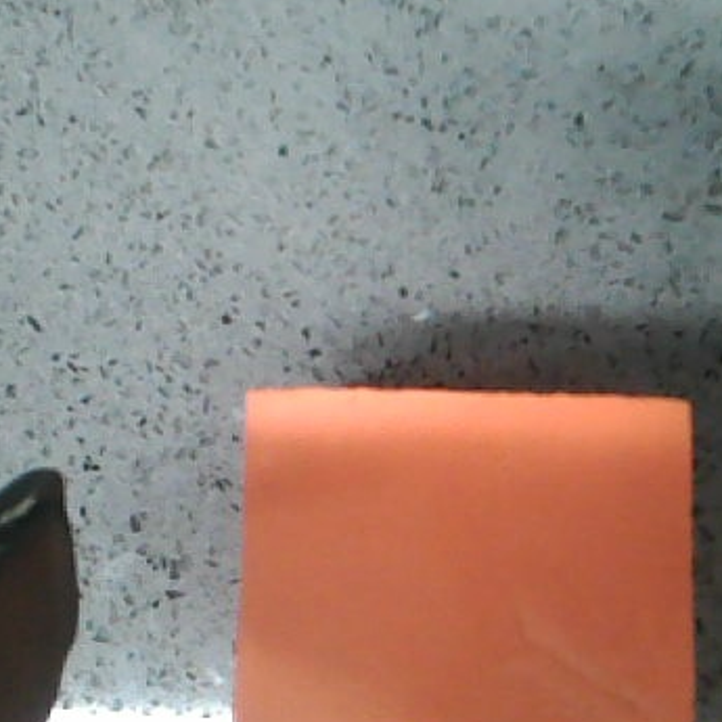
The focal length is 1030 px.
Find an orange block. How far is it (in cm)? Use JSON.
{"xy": [467, 559], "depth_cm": 13.3}
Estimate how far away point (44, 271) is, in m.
0.208
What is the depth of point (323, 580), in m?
0.134
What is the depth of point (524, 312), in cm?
20.1
